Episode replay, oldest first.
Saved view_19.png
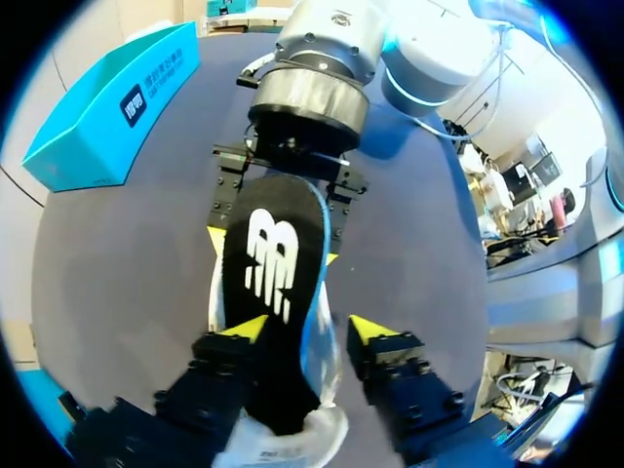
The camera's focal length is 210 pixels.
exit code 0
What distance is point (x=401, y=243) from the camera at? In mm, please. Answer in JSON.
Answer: {"estimate_mm": 265}
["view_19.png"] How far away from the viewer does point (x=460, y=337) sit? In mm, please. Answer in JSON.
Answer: {"estimate_mm": 243}
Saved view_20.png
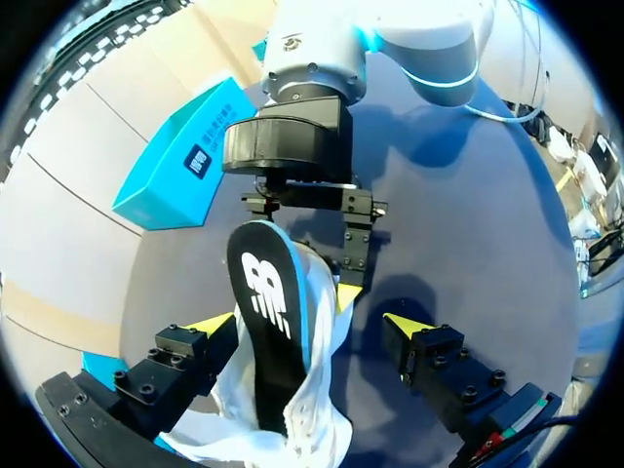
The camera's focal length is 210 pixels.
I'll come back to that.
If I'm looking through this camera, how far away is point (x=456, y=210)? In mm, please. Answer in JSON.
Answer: {"estimate_mm": 203}
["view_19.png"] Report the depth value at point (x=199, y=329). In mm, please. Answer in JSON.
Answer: {"estimate_mm": 187}
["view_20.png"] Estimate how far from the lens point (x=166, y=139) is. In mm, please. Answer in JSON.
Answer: {"estimate_mm": 491}
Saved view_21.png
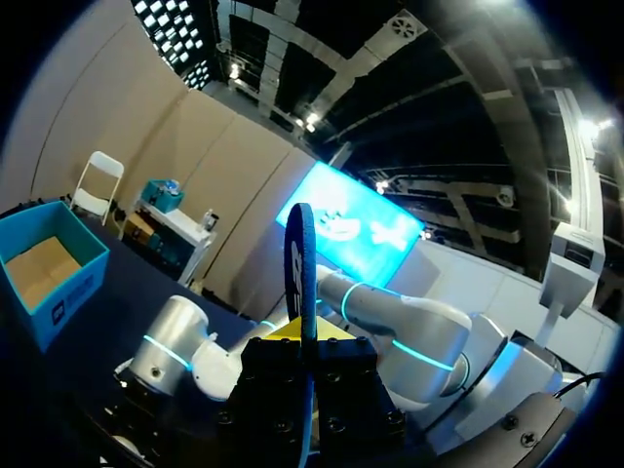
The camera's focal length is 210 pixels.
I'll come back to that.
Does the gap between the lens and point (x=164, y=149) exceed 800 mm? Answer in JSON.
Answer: {"estimate": true}
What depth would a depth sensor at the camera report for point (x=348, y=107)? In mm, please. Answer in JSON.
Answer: {"estimate_mm": 5046}
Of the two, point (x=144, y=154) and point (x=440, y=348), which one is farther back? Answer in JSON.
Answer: {"estimate": "point (x=144, y=154)"}
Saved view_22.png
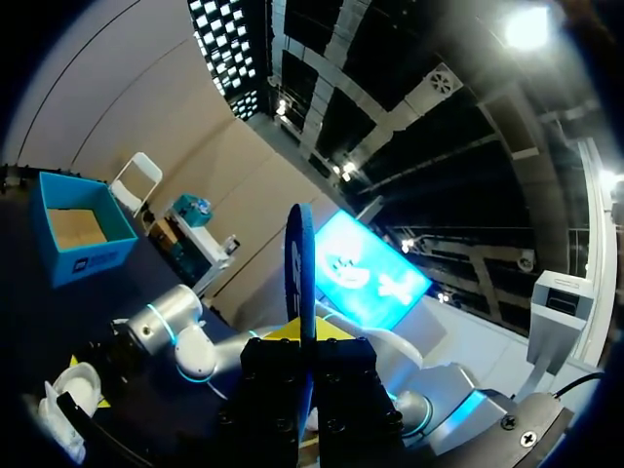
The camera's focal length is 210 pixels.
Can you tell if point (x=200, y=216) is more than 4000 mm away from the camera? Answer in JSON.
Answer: {"estimate": false}
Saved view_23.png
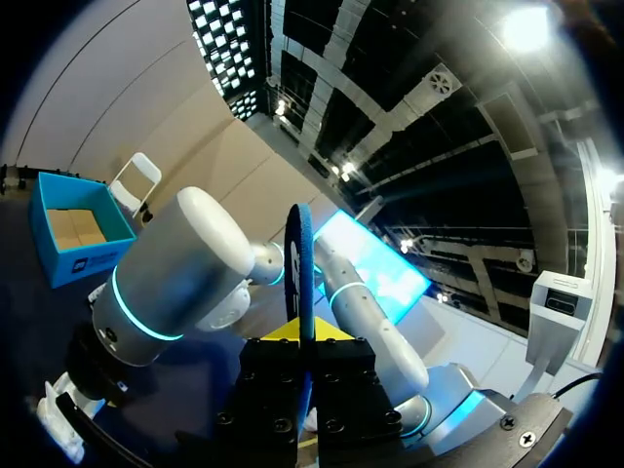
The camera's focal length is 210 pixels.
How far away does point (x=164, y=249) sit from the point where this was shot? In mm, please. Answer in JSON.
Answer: {"estimate_mm": 117}
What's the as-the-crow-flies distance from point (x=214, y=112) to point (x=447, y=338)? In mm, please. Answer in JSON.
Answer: {"estimate_mm": 4026}
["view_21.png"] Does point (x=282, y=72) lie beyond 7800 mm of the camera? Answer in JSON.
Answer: {"estimate": false}
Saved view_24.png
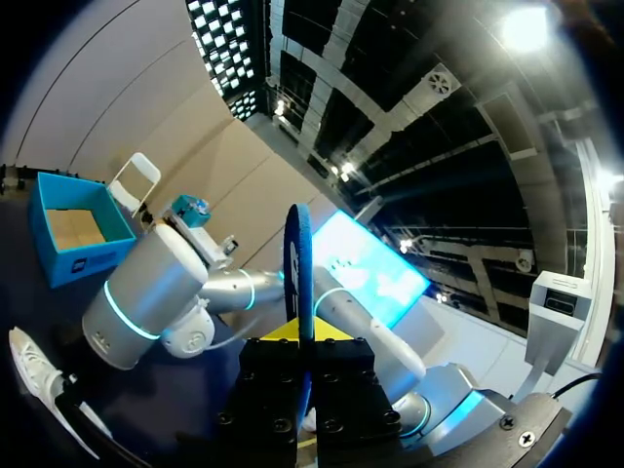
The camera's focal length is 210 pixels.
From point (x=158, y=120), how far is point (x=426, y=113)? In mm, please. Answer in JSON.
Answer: {"estimate_mm": 5061}
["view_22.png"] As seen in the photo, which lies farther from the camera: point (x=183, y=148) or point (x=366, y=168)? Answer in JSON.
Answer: {"estimate": "point (x=366, y=168)"}
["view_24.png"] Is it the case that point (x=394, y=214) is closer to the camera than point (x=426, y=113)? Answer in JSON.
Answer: {"estimate": false}
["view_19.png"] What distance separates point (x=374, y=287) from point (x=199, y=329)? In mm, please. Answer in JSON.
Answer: {"estimate_mm": 211}
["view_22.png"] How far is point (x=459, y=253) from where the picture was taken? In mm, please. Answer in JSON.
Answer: {"estimate_mm": 5528}
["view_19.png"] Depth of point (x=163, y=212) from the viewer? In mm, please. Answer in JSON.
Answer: {"estimate_mm": 213}
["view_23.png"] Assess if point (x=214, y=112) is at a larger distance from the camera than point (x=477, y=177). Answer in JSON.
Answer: {"estimate": false}
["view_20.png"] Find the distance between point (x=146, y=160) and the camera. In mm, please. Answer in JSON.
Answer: {"estimate_mm": 439}
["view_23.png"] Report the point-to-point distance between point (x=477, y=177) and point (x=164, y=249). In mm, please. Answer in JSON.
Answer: {"estimate_mm": 5600}
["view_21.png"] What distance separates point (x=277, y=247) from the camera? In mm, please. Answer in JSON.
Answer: {"estimate_mm": 2013}
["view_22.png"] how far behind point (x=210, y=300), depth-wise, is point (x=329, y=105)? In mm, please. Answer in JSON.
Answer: {"estimate_mm": 3246}
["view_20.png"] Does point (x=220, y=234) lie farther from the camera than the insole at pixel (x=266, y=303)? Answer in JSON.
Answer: {"estimate": true}
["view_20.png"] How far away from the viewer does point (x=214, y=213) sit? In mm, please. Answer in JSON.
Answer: {"estimate_mm": 357}
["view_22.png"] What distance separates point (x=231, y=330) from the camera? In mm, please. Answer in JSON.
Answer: {"estimate_mm": 916}
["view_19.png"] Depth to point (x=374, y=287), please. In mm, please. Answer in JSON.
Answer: {"estimate_mm": 240}
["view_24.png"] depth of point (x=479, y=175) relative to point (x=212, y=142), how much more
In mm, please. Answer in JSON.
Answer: {"estimate_mm": 1247}
